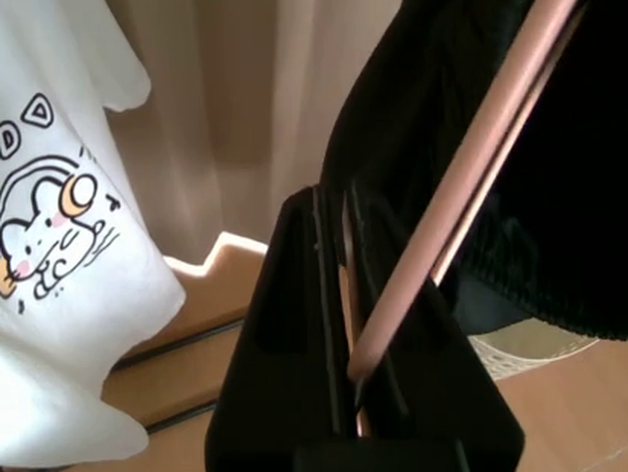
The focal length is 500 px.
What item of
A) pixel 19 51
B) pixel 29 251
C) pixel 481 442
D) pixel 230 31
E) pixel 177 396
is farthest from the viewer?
pixel 177 396

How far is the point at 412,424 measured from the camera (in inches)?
2.99

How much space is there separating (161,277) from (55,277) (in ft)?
0.632

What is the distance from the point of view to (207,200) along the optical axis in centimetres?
105.6

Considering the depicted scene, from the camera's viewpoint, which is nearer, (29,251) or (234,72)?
(29,251)

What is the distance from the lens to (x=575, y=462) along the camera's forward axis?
47.83 inches

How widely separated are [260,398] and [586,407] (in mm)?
1459

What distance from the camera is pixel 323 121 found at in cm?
93.3

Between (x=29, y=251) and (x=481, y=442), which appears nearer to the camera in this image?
(x=481, y=442)

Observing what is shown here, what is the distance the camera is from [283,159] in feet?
3.295

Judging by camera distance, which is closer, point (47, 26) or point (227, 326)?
point (47, 26)

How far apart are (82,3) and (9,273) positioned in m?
0.270

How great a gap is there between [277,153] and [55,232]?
53.6 cm

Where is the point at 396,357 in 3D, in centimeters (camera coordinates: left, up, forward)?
(-1.4, -2.1, 8.7)

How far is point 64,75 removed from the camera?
1.437ft

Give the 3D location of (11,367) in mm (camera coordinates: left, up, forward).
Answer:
(315, -137, 506)

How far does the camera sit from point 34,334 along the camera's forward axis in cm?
56.1

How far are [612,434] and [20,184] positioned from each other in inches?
55.26

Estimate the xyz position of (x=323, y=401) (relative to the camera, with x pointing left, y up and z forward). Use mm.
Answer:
(-1, -26, 79)

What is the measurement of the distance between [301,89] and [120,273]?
434 mm

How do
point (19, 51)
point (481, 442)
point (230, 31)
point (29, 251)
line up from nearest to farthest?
point (481, 442) < point (19, 51) < point (29, 251) < point (230, 31)

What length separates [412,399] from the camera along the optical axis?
0.080 meters

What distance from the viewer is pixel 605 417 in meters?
1.280
